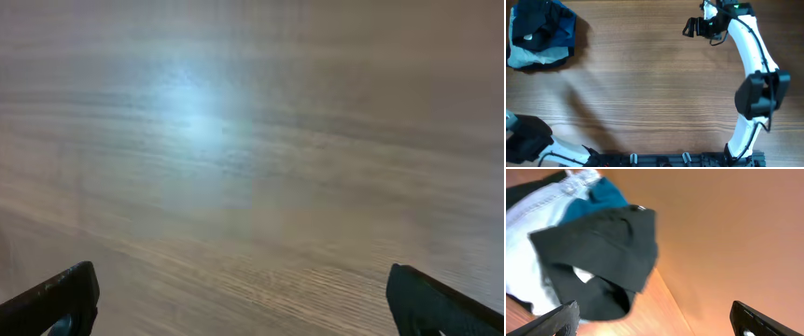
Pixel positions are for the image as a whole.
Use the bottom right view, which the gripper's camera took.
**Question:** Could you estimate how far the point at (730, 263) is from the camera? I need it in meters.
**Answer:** 0.443m.

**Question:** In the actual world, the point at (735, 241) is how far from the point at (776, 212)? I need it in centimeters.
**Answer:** 10.7cm.

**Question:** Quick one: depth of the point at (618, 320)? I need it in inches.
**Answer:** 18.8in.

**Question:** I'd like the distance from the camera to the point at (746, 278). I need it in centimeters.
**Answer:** 44.8cm.

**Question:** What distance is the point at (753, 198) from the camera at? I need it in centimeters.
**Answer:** 31.2cm.

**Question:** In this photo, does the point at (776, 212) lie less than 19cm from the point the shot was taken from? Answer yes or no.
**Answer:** No.

